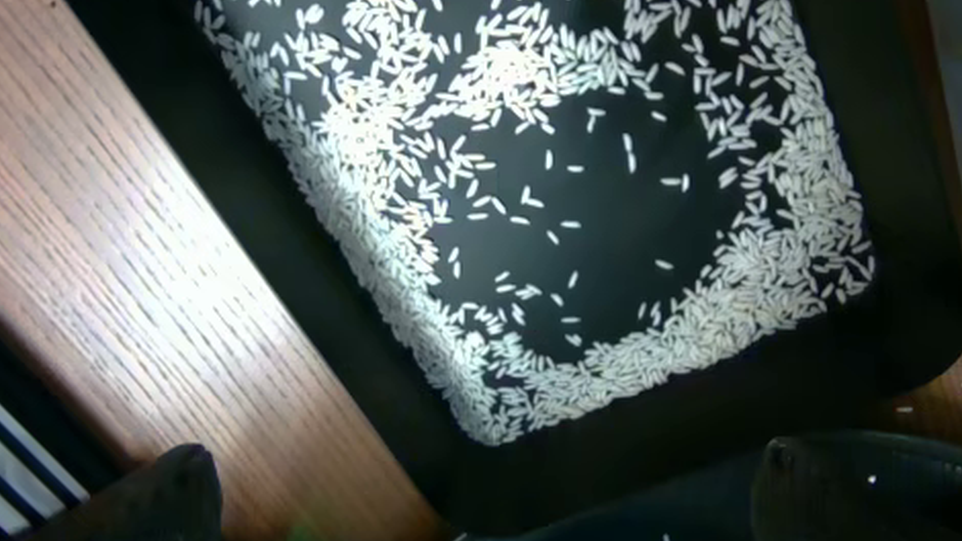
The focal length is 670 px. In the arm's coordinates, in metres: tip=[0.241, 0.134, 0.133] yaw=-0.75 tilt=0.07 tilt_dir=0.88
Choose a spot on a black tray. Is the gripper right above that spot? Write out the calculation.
Black tray: pixel (866, 351)
Where the gripper would land: (490, 187)
Gap right in the picture ~ 0.130 m
Gap up in the picture ~ -0.052 m
Picture right, in the arm's axes = (cos(yaw), sin(yaw)) = (cos(-0.75), sin(-0.75)) = (0.732, -0.682)
Picture up, in the arm's axes = (-sin(yaw), cos(yaw)) = (0.682, 0.732)
Move = gap right * picture right + gap up * picture up = 0.130 * (0.732, -0.682) + (-0.052) * (0.682, 0.732) = (0.060, -0.127) m
New position = tip + move = (0.241, 0.134) + (0.060, -0.127) = (0.301, 0.007) m
Length of the move = sqrt(0.060**2 + (-0.127)**2) = 0.140 m
Lined up (within 0.02 m)? 0.140 >= 0.02, so no
